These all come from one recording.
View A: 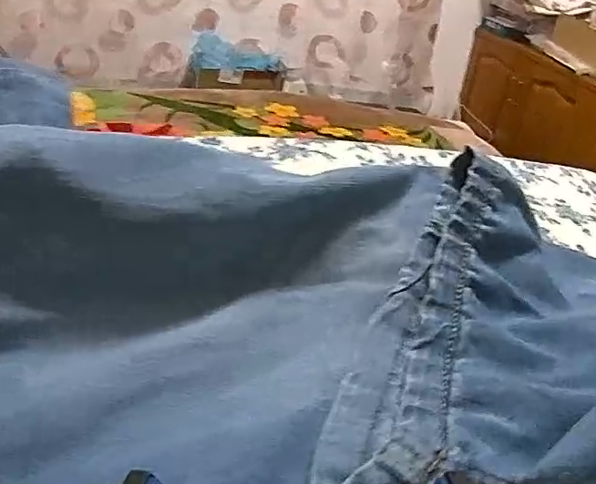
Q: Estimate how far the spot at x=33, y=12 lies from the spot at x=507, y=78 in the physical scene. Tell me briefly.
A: I'd say 1.78 meters.
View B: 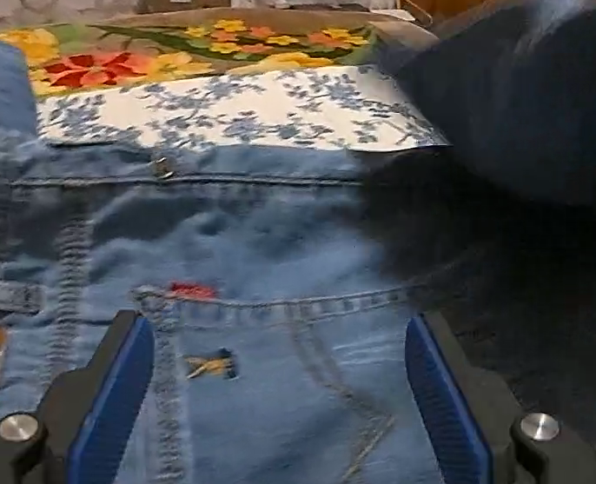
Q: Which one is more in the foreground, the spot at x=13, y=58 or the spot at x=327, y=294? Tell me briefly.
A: The nearer one is the spot at x=327, y=294.
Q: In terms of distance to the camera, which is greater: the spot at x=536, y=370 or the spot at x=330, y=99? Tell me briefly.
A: The spot at x=330, y=99 lies farther out.
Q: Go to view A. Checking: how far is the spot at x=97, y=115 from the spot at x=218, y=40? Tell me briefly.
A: I'd say 0.91 meters.
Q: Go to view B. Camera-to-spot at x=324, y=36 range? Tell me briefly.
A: Depth: 1.33 meters.
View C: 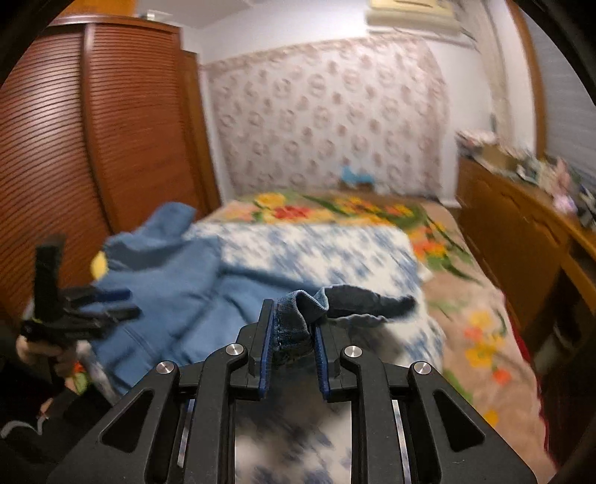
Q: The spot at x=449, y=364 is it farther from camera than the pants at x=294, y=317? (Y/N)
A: Y
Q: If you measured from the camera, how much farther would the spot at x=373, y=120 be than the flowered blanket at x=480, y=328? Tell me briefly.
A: Estimated 1.27 meters.
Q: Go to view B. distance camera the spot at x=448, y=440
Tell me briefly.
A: Maybe 0.09 meters.
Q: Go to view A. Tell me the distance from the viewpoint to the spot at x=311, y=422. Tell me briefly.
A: Depth: 0.17 meters.
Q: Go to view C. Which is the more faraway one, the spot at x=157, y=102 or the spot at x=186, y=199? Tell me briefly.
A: I think the spot at x=186, y=199.
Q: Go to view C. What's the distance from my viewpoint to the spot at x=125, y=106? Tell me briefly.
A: Roughly 0.75 meters.
